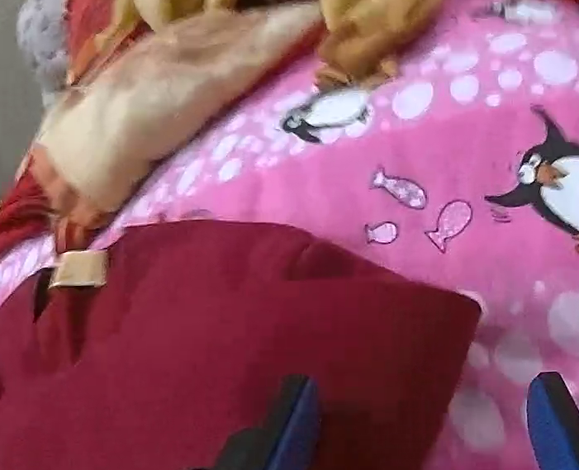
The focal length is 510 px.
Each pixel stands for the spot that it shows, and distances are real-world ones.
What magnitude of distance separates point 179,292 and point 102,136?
14.2 cm

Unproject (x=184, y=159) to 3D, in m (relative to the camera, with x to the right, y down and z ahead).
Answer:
(-0.063, -0.043, 0.294)

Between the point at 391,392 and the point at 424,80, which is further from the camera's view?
the point at 424,80

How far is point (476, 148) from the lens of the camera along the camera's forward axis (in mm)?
183

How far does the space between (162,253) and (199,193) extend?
0.137 feet

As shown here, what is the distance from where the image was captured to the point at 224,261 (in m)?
0.199

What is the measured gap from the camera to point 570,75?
0.173 meters

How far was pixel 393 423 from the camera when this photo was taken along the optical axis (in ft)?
0.422

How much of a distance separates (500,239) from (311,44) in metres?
0.182

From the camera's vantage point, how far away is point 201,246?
0.213 metres

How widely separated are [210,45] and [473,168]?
0.192 meters

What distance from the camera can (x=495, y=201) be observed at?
0.564 ft

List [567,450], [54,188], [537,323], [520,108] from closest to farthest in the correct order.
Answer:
[567,450]
[537,323]
[520,108]
[54,188]

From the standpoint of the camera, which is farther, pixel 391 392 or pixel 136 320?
pixel 136 320

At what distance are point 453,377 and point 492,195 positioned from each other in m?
0.073

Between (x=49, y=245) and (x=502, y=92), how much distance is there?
33.0 cm

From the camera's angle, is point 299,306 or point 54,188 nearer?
point 299,306

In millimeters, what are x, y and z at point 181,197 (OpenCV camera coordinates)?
(-58, -20, 267)

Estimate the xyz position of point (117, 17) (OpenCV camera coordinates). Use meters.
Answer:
(-0.185, -0.214, 0.464)

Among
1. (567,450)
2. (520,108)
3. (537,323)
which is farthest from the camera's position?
(520,108)

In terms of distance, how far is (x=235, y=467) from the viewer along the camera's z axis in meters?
0.086

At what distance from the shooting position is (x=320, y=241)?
0.181 meters

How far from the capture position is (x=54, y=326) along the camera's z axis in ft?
0.872
